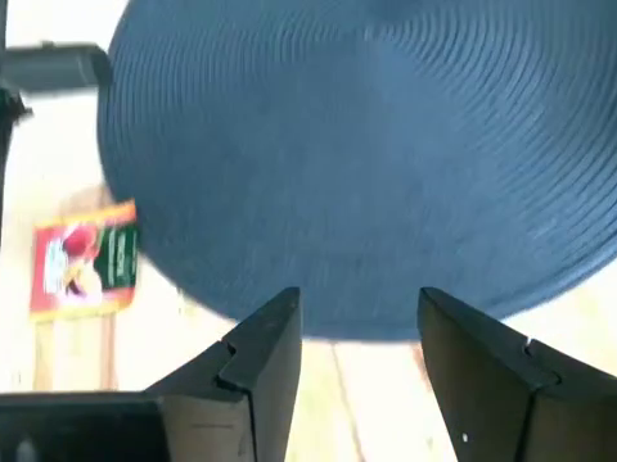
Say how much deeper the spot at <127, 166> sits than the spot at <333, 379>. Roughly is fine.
69 millimetres
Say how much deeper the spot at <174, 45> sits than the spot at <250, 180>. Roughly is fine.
46 millimetres
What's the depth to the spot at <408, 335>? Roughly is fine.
203 millimetres
